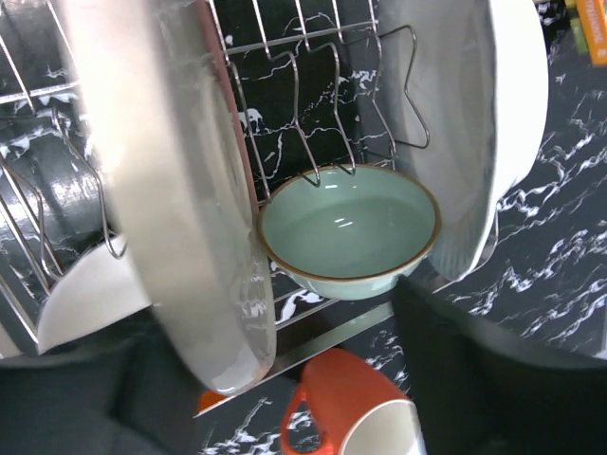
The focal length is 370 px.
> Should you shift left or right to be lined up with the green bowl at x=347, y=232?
right
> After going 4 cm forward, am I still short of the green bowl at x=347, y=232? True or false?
True
